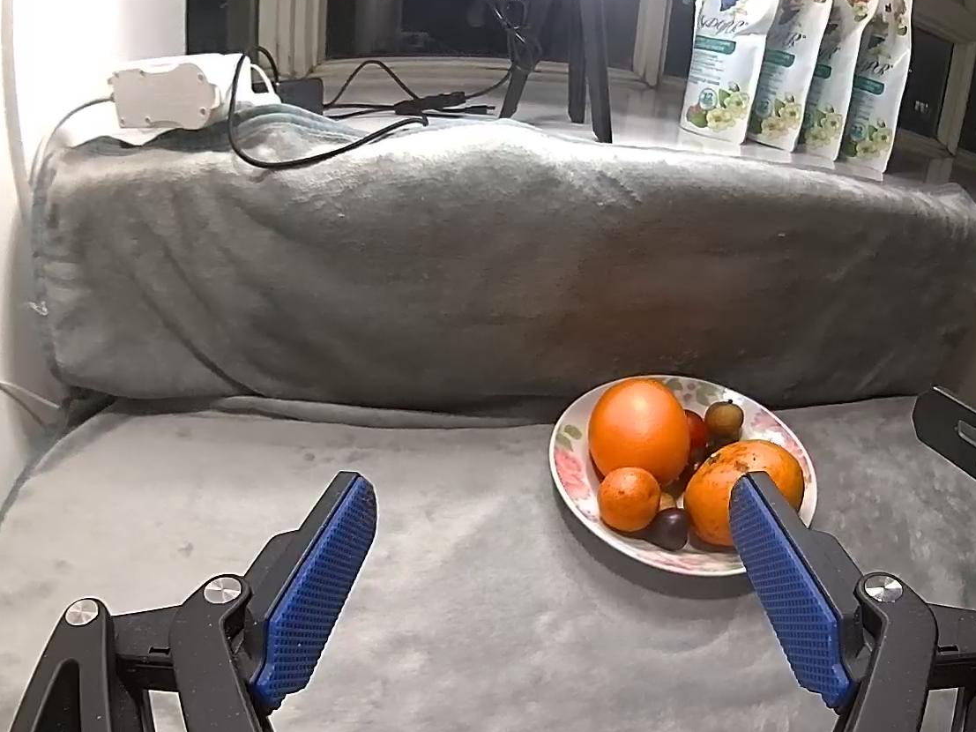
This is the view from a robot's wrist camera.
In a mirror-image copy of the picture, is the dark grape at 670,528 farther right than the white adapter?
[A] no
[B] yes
A
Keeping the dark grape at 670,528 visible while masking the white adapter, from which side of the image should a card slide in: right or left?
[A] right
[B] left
B
